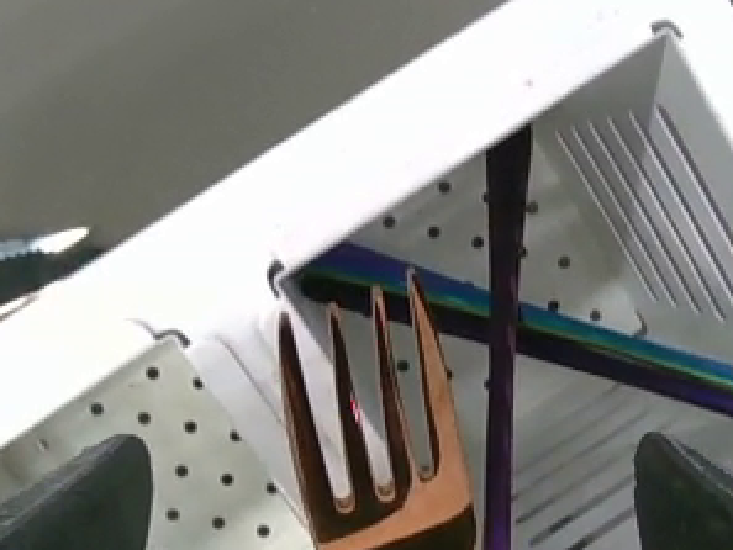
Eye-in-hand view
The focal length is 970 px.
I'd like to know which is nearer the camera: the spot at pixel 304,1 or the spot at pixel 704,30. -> spot at pixel 704,30
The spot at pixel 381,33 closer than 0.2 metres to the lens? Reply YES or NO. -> NO
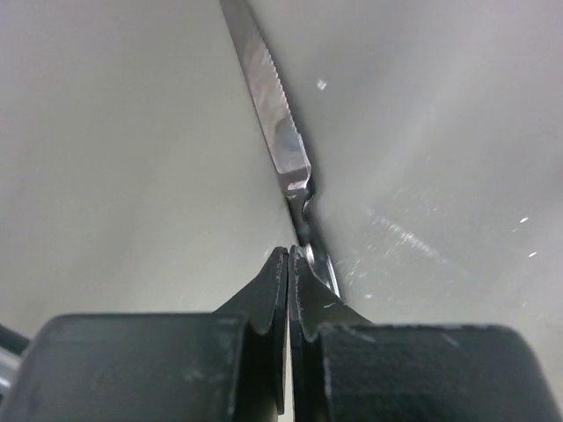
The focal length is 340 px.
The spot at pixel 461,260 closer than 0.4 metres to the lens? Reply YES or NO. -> YES
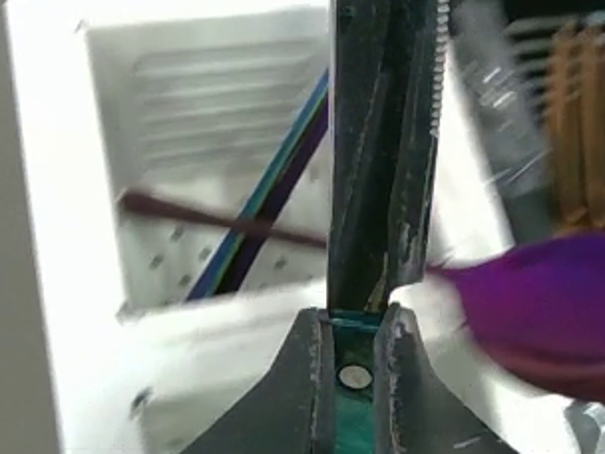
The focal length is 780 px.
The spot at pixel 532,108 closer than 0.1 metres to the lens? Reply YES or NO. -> NO
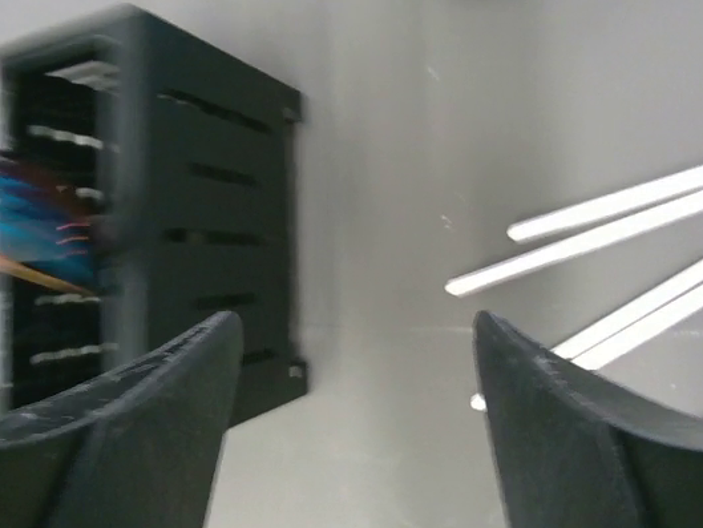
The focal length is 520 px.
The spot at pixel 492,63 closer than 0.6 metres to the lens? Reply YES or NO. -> YES
